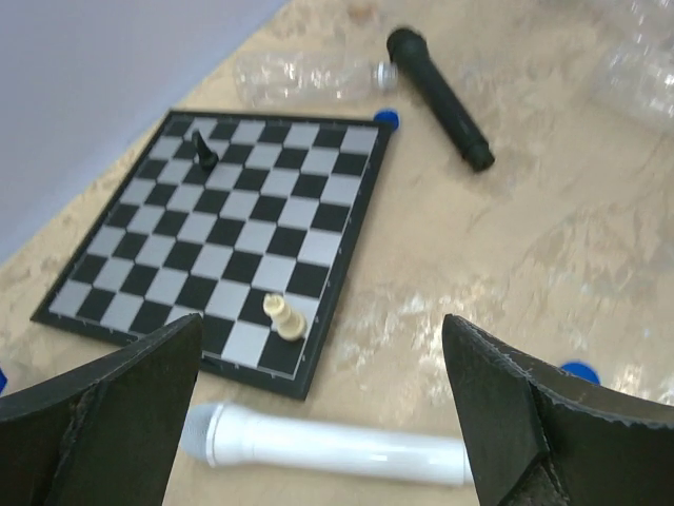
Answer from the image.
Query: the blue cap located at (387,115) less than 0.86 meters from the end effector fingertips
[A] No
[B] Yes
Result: B
